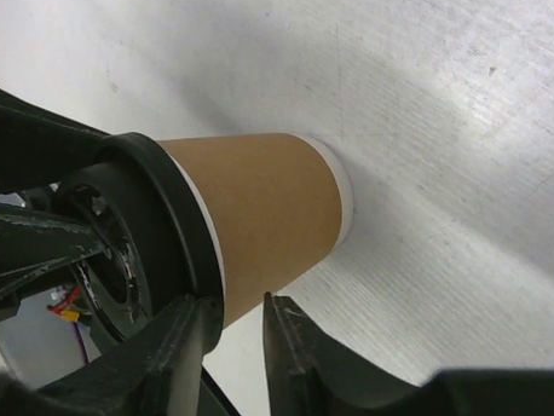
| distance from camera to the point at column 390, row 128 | 19.7 centimetres |
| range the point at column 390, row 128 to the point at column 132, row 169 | 10.5 centimetres |
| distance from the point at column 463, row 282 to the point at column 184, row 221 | 11.5 centimetres |
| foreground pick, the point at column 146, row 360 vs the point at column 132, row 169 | The point at column 146, row 360 |
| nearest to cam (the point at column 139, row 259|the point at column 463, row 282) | The point at column 139, row 259 |
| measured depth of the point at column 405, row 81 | 18.7 centimetres |
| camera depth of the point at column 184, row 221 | 13.9 centimetres |
